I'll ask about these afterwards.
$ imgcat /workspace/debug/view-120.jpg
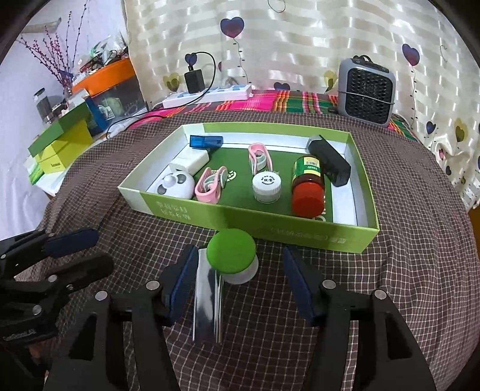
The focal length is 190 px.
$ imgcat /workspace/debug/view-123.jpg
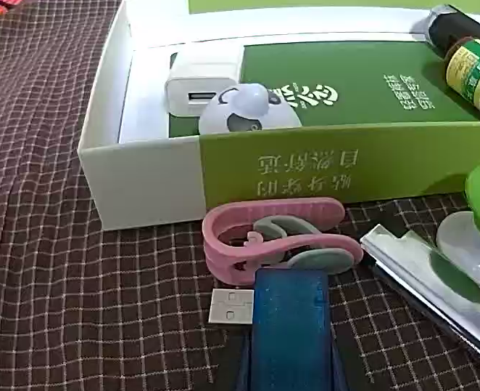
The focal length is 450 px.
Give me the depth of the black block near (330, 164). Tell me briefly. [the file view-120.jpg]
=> 166 mm from the camera.
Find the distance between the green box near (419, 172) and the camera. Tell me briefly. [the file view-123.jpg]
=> About 150 mm.
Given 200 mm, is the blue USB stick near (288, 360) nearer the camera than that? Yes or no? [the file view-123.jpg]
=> Yes
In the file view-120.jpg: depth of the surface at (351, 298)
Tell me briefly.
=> It's about 62 mm away.
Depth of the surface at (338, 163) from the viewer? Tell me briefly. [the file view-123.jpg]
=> 143 mm.
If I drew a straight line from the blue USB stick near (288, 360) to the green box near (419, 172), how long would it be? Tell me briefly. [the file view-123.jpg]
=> Around 84 mm, point to point.
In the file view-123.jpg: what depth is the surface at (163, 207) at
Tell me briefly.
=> The camera is 147 mm from the surface at (163, 207).
